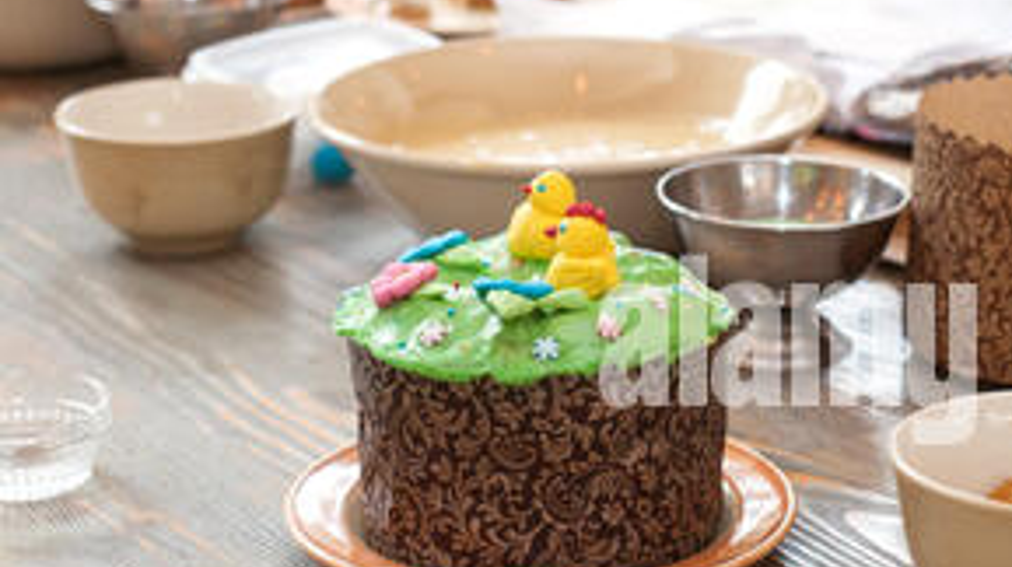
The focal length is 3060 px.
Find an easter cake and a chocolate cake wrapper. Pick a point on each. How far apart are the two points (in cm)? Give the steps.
Easter cake: pixel (537, 400), depth ≈ 104.7 cm
Chocolate cake wrapper: pixel (534, 474), depth ≈ 105.8 cm
Difference across the image ≈ 2.6 cm
Depth difference = 105.8 - 104.7 = 1.1 cm
Straight-line distance = √(difference across the image² + depth difference²) = √(2.6² + 1.1²) = 2.8 cm
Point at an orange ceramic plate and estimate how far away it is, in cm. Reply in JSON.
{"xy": [358, 561], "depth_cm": 107.9}
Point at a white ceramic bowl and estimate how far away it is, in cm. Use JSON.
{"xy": [558, 124], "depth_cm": 149.1}
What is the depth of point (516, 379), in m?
1.042
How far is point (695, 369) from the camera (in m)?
1.073
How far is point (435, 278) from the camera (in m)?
1.093
